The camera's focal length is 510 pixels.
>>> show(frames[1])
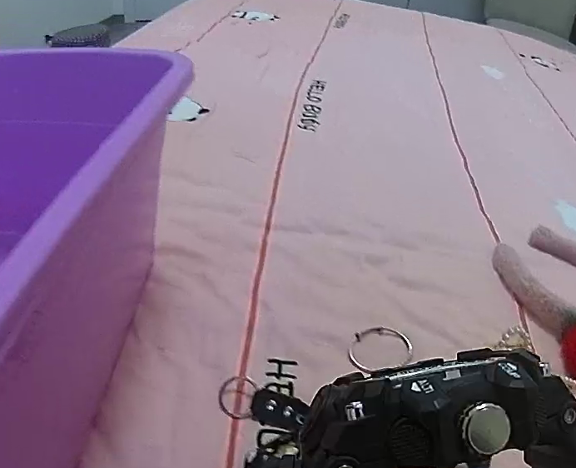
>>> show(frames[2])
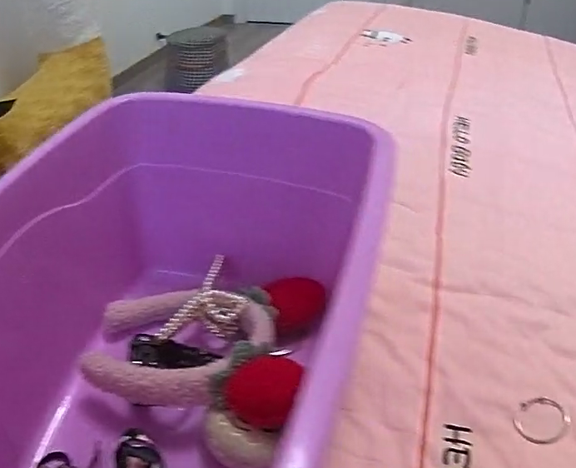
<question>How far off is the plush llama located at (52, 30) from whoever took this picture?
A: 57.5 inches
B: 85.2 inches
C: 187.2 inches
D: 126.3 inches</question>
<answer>A</answer>
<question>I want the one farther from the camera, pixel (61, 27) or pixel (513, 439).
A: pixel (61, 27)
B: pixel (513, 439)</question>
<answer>A</answer>
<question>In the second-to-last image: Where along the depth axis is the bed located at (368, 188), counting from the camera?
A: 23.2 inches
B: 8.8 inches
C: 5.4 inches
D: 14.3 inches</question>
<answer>A</answer>
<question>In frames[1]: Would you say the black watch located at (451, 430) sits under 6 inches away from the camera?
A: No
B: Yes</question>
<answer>B</answer>
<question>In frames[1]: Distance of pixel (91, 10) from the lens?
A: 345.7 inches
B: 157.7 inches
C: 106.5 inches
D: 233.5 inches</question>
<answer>C</answer>
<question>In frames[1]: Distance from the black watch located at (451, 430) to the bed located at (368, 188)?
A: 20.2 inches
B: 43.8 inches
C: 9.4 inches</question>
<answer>A</answer>
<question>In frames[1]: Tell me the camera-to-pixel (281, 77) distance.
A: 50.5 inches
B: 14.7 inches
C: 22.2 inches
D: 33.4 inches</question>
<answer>D</answer>
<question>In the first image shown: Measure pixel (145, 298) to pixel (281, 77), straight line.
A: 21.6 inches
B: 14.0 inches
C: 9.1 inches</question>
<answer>A</answer>
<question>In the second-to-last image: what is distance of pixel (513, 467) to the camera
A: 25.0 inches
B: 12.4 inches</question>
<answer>B</answer>
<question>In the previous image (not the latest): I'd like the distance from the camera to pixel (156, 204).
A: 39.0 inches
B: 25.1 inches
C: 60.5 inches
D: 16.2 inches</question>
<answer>D</answer>
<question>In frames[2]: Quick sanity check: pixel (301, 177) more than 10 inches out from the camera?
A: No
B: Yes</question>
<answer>B</answer>
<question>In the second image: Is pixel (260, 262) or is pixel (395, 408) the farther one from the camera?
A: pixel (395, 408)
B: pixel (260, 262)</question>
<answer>B</answer>
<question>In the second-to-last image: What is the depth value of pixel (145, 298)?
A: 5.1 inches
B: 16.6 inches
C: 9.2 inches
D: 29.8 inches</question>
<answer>B</answer>
